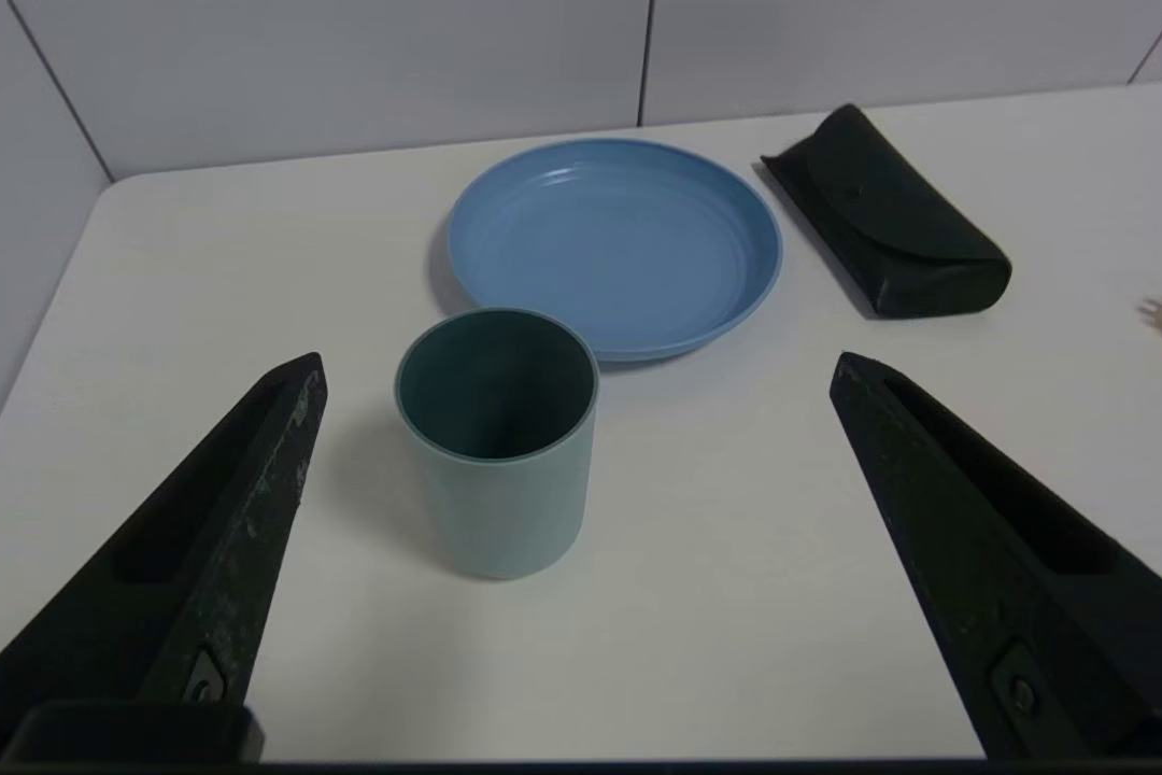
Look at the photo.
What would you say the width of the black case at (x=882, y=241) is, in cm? Probably around 7.0 centimetres.
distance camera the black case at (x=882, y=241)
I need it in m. About 0.393 metres.
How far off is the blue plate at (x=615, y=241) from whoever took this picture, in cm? Roughly 44.3 centimetres from the viewpoint.
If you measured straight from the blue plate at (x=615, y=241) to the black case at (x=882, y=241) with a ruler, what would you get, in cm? I get 15.4 centimetres.
